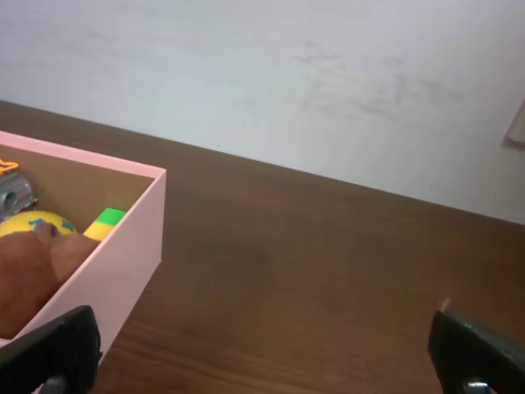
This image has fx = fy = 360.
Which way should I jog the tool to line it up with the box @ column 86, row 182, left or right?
left

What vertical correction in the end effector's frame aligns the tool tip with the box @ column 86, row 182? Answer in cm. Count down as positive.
5.1

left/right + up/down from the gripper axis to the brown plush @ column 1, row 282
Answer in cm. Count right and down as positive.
(-15.2, 5.6)

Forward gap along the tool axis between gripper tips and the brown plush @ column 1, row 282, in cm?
8.7

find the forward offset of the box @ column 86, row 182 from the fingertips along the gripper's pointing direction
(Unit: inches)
8.9

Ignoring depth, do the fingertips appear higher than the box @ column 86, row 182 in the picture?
no

